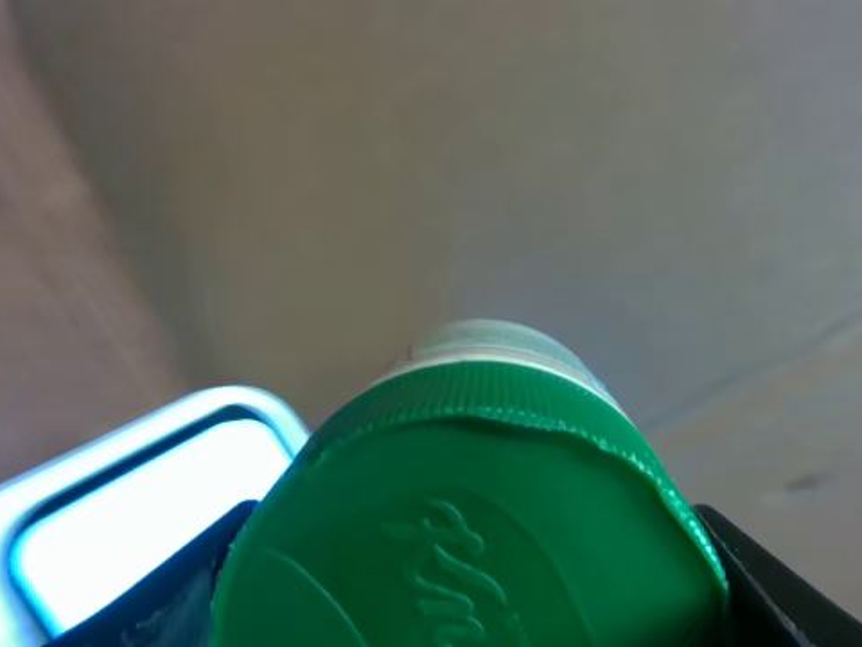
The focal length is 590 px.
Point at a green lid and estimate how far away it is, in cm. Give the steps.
Pixel: (473, 520)
Opposite edges: (264, 500), (683, 500)
Size in pixels = 683 - 264 = 419 px
True size ≈ 5.2 cm
Distance from the camera = focal length × true size / size in pixels = 590 × 5.2 / 419 = 7.3 cm
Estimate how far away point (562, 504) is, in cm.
7.0
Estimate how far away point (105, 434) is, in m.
0.25
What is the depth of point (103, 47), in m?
0.34
